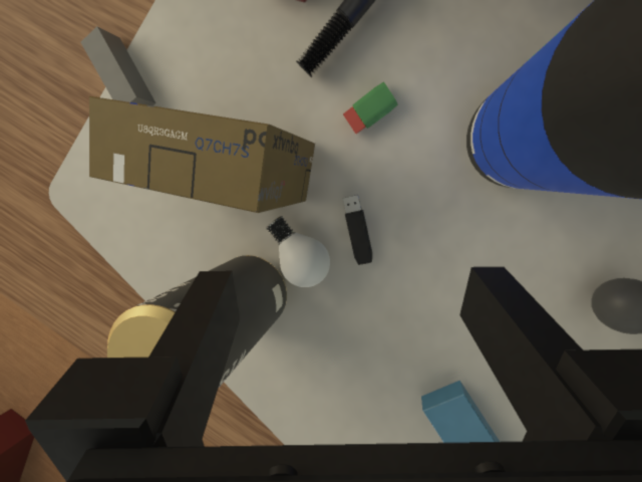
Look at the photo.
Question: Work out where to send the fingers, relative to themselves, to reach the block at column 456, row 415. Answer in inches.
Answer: 3.7 inches to the right, 6.4 inches down, 2.4 inches forward.

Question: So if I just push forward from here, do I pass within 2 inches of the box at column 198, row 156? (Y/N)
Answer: N.

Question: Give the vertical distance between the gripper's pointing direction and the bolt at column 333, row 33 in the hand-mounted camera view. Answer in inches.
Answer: 3.6 inches up.

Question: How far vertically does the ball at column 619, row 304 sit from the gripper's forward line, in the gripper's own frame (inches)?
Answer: 2.2 inches down.

